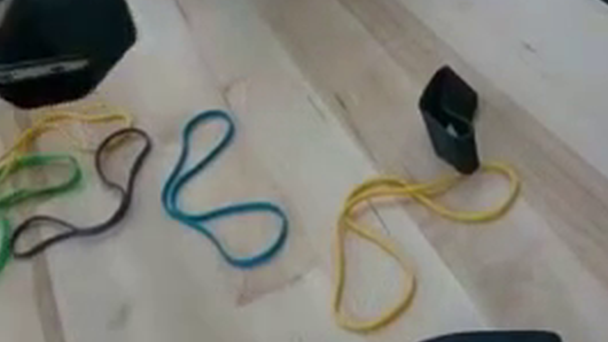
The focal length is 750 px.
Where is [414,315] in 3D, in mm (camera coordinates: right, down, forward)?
(45, 61, 317)

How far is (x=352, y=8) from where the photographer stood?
1.543 ft

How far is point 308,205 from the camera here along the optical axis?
0.375 metres

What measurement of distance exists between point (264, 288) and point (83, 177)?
15.6cm

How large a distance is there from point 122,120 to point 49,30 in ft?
0.729

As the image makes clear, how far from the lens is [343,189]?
1.233 feet

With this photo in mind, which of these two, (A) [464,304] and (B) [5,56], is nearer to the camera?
(B) [5,56]

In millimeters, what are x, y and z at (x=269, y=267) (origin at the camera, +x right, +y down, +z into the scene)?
(-17, 46, 355)

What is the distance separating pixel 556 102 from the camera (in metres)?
0.375

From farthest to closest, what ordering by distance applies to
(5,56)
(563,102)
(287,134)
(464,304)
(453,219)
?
1. (287,134)
2. (563,102)
3. (453,219)
4. (464,304)
5. (5,56)

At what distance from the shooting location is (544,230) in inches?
12.93

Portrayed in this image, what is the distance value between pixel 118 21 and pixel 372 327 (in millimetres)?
161

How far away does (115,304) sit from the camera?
36.7cm

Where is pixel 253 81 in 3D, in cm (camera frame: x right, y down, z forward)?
(-3.2, -5.2, 45.2)

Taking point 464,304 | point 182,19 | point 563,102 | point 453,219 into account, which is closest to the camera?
point 464,304

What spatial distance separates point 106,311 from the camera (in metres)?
0.365

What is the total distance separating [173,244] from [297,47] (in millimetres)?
150

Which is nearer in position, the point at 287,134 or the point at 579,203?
the point at 579,203

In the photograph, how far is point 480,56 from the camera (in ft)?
1.344

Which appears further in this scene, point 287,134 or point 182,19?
point 182,19

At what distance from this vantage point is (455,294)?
318mm

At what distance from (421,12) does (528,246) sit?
175 mm

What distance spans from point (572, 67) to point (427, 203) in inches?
3.93
